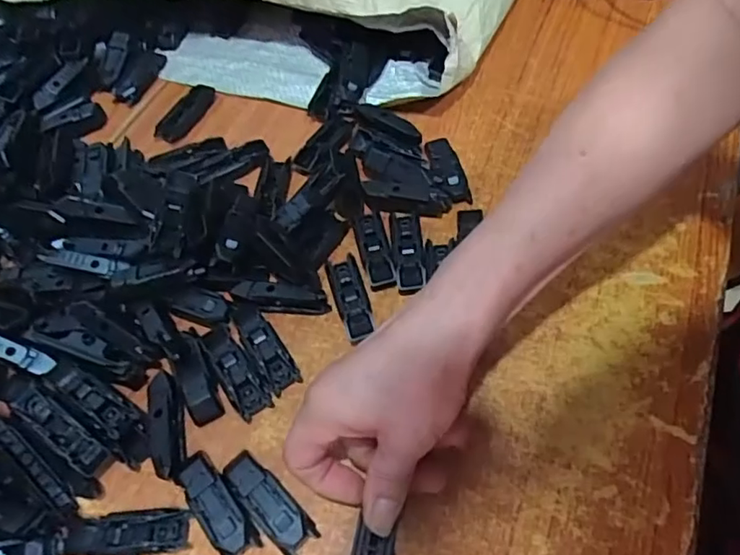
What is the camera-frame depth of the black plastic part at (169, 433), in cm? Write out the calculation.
Opposite edges: (163, 371), (168, 480)
Real size across the line of sight: about 6.6 cm
Size in pixels = sqrt((168 - 163)^2 + (480 - 371)^2) = 109 px
Focal length: about 570 px
Depth = focal length * real size / size in pixels = 570 * 6.6 / 109 = 34.5 cm
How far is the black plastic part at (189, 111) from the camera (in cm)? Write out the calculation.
Opposite edges: (211, 87), (162, 141)
Real size across the line of sight: about 6.5 cm
Size in pixels = sqrt((211 - 162)^2 + (141 - 87)^2) = 73 px
Depth = focal length * real size / size in pixels = 570 * 6.5 / 73 = 50.8 cm
